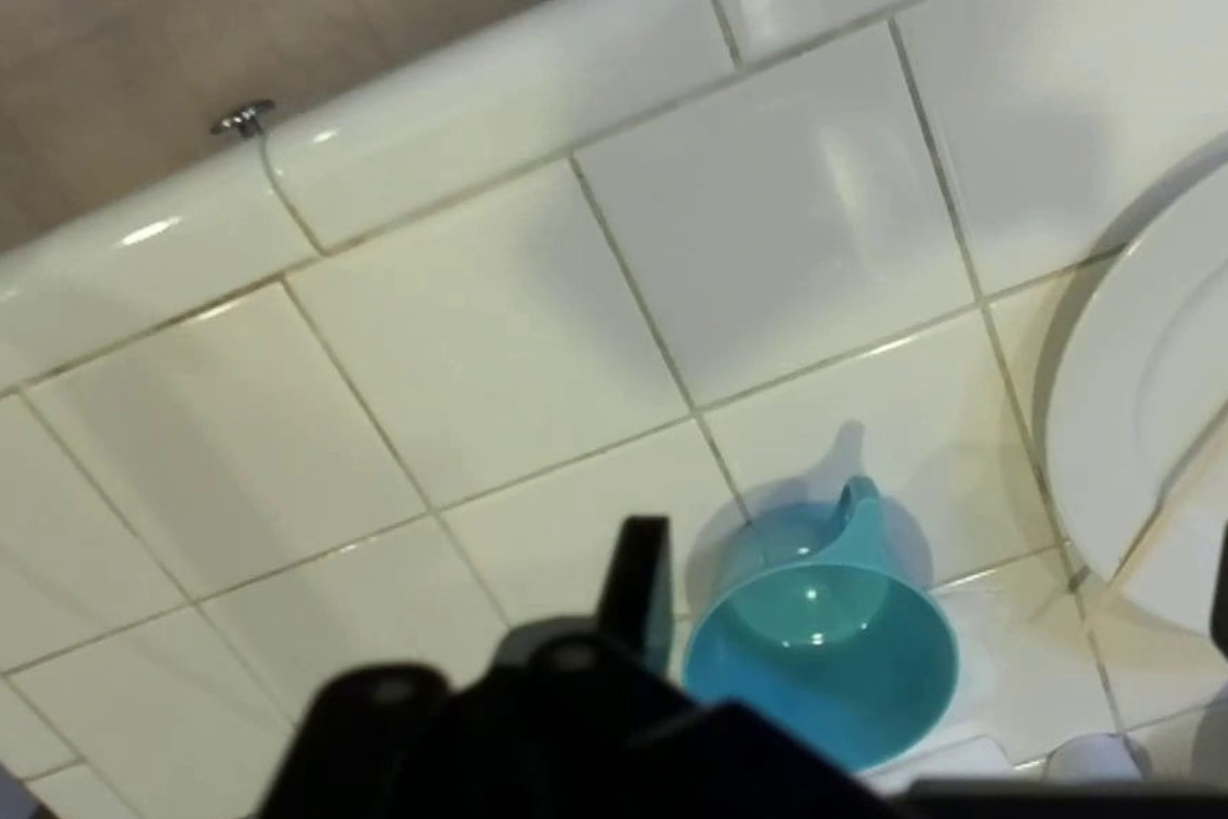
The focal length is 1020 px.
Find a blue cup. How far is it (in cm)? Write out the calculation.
Pixel: (824, 643)
Endpoints: (748, 527), (874, 764)
Apparent size = sqrt((874 - 748)**2 + (764 - 527)**2) = 268 px
Actual size ~ 10.1 cm
Depth = focal length * actual size / apparent size = 1020 * 10.1 / 268 = 38.4 cm
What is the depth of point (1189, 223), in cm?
33.7
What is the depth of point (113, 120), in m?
1.27
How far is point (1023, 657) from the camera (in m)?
0.44
